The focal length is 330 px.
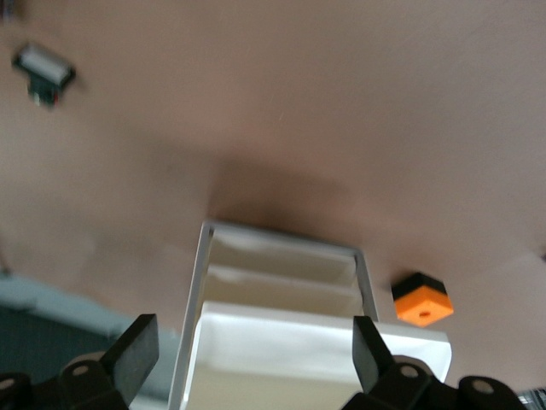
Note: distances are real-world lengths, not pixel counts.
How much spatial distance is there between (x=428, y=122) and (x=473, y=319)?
57.8cm

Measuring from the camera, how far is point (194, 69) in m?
0.369

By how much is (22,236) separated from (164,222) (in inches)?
11.07

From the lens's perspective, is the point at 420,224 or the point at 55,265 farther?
the point at 55,265

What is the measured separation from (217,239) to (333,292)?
0.204 meters

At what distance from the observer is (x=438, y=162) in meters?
0.446

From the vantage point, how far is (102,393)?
0.290ft

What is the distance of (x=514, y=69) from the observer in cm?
35.3

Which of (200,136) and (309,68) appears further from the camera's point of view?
(200,136)

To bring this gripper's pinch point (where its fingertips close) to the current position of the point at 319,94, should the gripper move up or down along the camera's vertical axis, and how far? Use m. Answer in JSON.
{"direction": "up", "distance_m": 0.195}

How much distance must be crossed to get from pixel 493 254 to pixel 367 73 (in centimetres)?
43.2

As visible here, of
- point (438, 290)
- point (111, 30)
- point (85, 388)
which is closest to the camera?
point (85, 388)

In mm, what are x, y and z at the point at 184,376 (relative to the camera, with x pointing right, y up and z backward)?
(-104, -191, -375)

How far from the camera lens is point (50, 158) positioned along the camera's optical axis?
0.468m

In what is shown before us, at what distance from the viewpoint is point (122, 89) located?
1.274ft

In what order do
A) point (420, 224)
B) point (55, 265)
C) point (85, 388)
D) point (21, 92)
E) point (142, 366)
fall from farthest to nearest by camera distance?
1. point (55, 265)
2. point (420, 224)
3. point (21, 92)
4. point (142, 366)
5. point (85, 388)

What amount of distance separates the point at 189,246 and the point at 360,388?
0.361 m

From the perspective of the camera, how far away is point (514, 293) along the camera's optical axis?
26.50 inches

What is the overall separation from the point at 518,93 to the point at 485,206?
7.32 inches

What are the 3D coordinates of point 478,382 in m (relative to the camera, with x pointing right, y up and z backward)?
(0.060, -0.051, -0.097)

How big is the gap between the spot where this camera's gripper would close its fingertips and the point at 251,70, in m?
0.296

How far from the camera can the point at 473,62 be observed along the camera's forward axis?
350 millimetres

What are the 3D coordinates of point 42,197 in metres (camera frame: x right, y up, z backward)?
(-0.376, 0.018, -0.528)

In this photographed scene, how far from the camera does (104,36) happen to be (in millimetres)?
346

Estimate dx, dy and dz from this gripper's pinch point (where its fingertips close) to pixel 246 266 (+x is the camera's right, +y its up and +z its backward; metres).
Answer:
(-0.039, -0.037, -0.410)

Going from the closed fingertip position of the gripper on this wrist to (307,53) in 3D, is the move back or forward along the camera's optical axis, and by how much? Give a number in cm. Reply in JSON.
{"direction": "forward", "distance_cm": 18.6}

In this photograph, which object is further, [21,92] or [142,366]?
[21,92]
